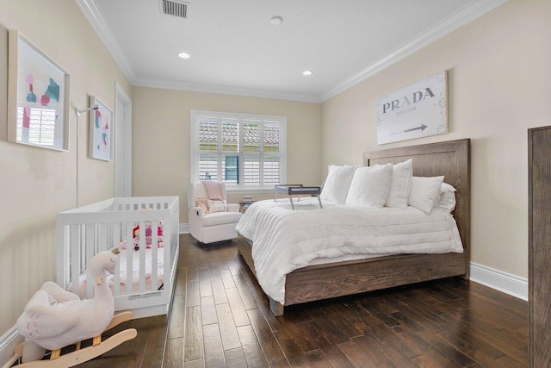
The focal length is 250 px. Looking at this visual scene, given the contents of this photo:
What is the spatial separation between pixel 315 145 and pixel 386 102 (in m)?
1.99

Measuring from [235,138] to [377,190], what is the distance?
3070mm

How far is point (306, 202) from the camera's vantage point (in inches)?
106

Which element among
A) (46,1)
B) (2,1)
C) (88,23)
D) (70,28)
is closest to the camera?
(2,1)

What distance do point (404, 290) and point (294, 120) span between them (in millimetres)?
3769

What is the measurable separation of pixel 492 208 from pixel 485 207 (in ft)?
0.20

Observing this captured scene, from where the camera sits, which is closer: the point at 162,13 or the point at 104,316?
the point at 104,316

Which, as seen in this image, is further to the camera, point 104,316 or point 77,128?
point 77,128

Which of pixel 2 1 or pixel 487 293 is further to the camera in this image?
pixel 487 293

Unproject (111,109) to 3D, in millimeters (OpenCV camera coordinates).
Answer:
(-2054, -927, 3170)

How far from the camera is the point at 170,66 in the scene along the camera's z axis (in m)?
3.75

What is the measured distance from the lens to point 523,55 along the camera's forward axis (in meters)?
2.06

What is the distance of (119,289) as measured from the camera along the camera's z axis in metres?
1.68

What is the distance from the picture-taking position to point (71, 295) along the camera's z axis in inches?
58.7

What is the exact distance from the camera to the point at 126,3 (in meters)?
2.38

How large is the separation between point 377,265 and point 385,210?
48 cm

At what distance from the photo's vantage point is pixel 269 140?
5.04 m

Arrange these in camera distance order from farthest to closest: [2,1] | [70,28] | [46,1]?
1. [70,28]
2. [46,1]
3. [2,1]

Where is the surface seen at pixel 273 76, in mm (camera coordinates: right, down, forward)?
(-35, -1742, 4098)

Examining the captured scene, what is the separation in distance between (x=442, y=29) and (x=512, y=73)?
932 mm

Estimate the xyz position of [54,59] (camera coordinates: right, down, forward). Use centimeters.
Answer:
(-159, -90, 182)

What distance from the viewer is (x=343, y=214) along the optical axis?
2.06 m

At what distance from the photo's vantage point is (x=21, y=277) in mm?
1489
